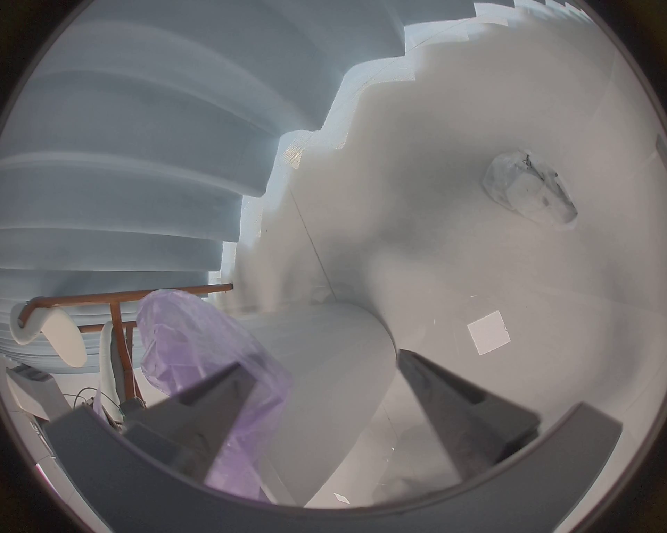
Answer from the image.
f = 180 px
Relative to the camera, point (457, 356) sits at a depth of 19.6 centimeters.
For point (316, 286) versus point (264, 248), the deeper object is point (264, 248).
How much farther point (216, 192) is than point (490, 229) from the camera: 22.5 centimeters.
